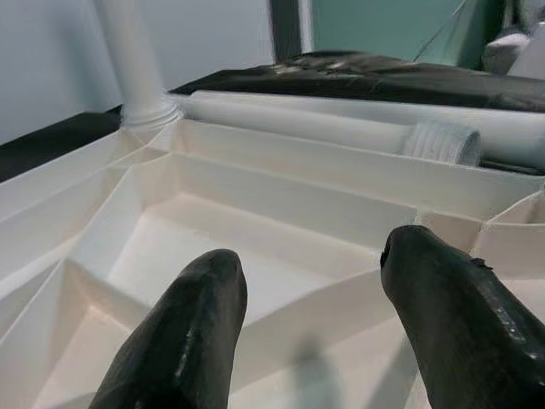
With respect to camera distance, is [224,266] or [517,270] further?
[517,270]

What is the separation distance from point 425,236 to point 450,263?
1.6 cm

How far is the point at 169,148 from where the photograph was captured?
340 mm

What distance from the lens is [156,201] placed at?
29.0 centimetres

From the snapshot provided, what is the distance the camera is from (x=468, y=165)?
21.4 cm

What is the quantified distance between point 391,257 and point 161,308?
5.5 centimetres

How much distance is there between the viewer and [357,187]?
0.803 ft

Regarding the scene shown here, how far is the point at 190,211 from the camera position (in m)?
0.278

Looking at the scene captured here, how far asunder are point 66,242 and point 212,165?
103mm

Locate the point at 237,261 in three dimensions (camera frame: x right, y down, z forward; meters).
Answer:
(-0.009, 0.014, 0.101)

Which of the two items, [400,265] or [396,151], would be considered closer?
[400,265]

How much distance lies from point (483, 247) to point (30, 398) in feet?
0.679

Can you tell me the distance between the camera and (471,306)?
66 mm

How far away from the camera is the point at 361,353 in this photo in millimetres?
163

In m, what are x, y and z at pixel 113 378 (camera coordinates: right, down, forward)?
(-0.024, 0.026, 0.060)

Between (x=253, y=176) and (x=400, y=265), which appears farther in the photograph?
(x=253, y=176)

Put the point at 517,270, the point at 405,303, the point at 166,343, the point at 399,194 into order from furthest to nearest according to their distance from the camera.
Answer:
1. the point at 399,194
2. the point at 517,270
3. the point at 405,303
4. the point at 166,343

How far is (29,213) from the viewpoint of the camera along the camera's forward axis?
25.5cm

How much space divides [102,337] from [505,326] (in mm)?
185

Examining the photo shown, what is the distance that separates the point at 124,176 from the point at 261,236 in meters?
0.106

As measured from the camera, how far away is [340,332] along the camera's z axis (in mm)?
170

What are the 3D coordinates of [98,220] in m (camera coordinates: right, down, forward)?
(-0.103, 0.010, 0.241)

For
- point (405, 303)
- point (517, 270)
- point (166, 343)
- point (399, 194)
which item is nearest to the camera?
point (166, 343)
